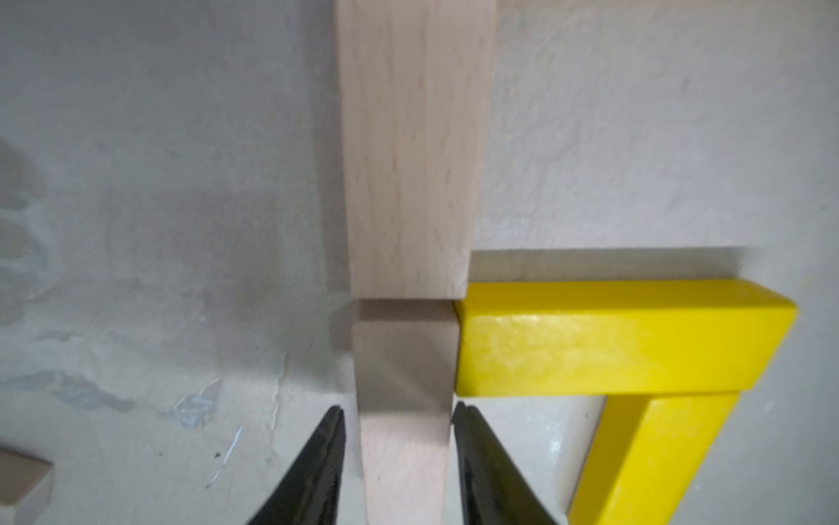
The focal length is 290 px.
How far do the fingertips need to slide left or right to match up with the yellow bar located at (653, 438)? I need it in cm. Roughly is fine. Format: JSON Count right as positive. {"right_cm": 8}
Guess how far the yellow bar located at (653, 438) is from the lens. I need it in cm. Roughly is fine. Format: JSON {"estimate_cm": 10}
